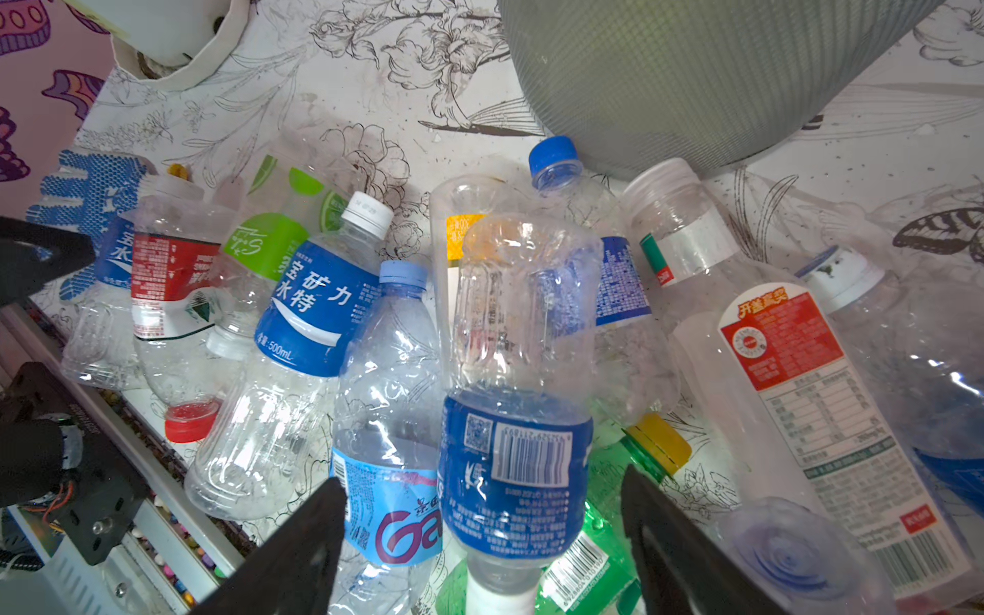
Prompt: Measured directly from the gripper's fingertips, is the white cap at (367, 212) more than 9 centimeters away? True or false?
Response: true

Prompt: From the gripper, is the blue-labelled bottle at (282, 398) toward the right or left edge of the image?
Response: left

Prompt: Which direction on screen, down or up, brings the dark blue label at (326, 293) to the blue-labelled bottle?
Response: down

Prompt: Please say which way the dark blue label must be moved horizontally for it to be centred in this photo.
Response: right

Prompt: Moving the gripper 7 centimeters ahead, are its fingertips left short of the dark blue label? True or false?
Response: true

